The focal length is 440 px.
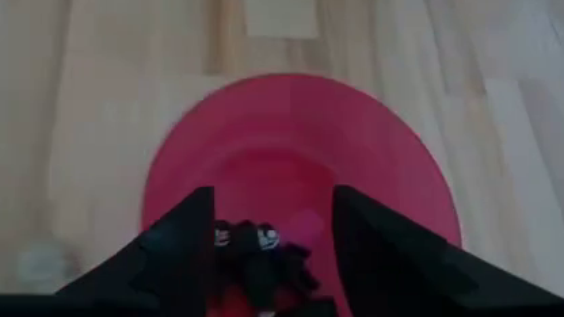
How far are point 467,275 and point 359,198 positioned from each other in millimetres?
35

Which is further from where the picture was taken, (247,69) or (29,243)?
(247,69)

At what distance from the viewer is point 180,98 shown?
0.21 meters

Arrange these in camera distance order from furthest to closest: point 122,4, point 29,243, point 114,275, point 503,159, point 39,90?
1. point 503,159
2. point 122,4
3. point 39,90
4. point 29,243
5. point 114,275

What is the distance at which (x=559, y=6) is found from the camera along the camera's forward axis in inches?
12.03

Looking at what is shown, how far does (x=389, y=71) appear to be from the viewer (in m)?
0.25

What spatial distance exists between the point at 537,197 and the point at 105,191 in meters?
0.22

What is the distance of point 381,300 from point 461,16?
0.25 metres

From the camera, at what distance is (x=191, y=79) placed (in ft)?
0.72

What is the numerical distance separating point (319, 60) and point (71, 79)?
5.09 inches

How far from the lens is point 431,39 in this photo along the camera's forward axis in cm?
26.8

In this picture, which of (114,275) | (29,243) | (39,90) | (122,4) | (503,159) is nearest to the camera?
(114,275)

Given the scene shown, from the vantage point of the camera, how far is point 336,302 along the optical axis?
0.20m

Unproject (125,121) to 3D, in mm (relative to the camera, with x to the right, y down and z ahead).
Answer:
(-74, -18, 203)

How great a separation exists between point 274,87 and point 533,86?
178 mm

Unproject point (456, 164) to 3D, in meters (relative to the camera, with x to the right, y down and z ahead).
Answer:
(0.089, 0.003, 0.242)

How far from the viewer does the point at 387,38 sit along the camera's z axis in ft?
0.85

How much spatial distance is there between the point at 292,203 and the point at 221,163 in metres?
0.04

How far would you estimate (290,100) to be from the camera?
0.19 m

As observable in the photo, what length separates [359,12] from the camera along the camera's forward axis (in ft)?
0.86

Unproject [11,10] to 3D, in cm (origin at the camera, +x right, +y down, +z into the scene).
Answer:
(-13.7, -7.5, 20.5)

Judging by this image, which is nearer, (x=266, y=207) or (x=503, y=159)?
(x=266, y=207)

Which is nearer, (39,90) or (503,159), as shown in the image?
(39,90)
